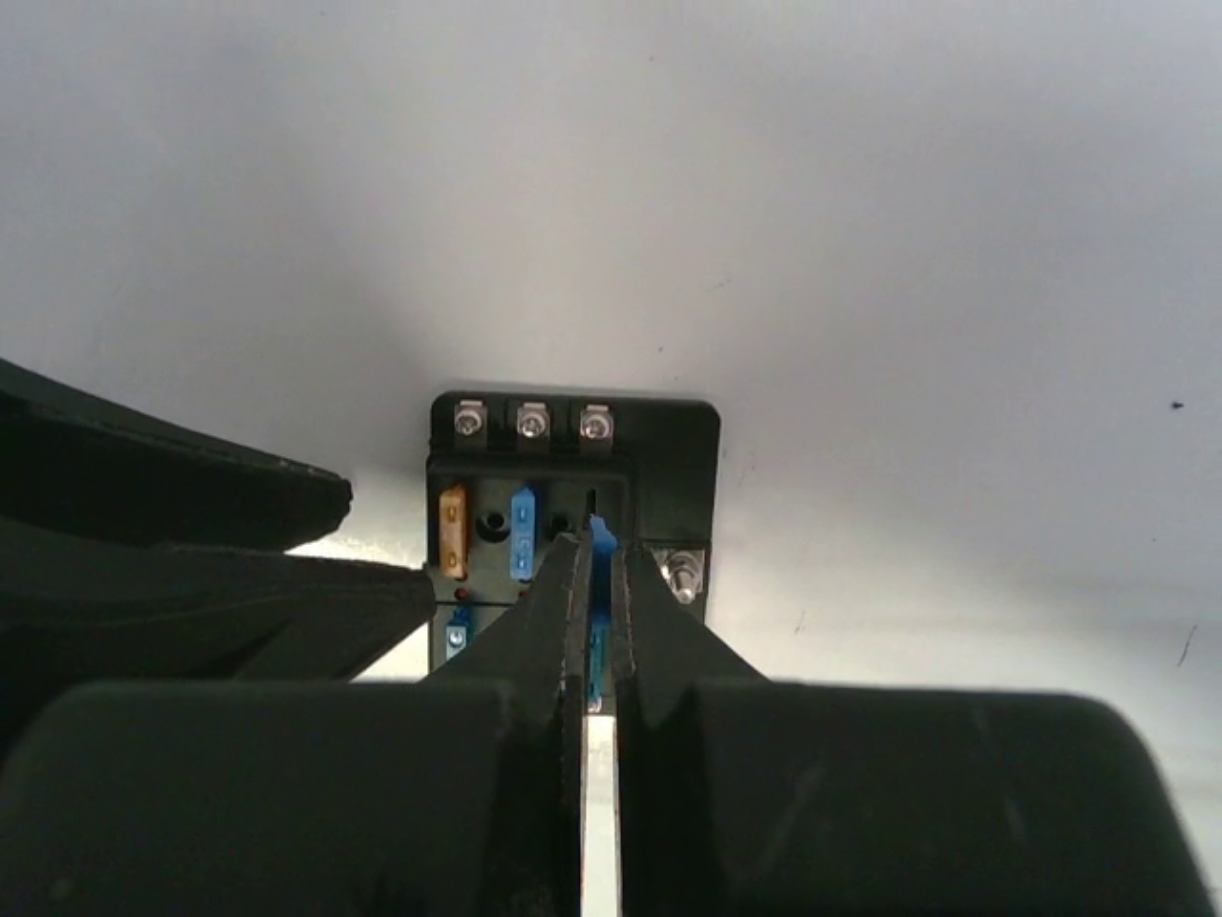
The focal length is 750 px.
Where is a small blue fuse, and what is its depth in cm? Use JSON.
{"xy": [524, 501], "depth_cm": 16.2}
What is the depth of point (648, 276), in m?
0.179
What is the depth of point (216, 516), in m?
0.155
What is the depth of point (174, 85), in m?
0.167
